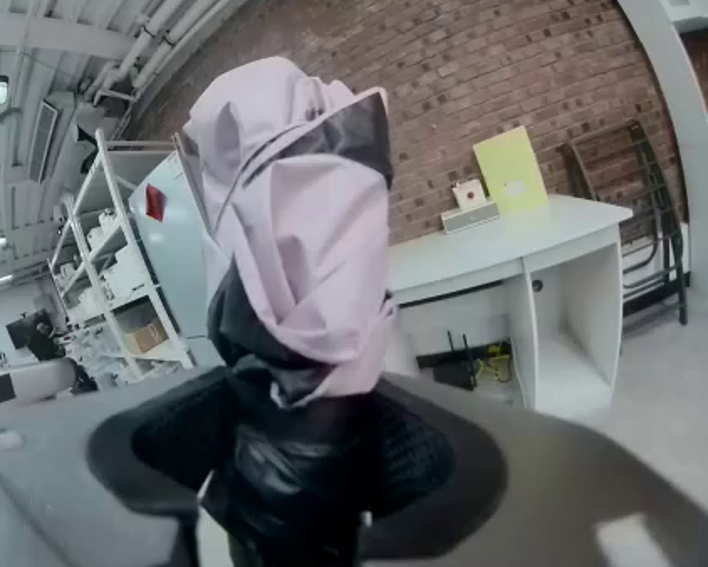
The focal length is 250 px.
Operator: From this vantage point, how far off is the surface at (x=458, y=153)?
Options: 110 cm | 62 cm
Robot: 110 cm
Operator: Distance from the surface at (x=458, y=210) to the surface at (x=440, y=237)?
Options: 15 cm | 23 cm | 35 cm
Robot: 15 cm
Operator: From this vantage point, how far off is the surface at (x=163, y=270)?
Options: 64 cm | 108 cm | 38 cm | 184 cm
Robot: 108 cm
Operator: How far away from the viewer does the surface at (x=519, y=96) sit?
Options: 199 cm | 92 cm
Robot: 92 cm
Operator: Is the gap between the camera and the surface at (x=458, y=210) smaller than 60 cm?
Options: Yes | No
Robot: No
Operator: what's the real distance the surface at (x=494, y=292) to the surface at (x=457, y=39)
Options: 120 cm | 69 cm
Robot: 120 cm
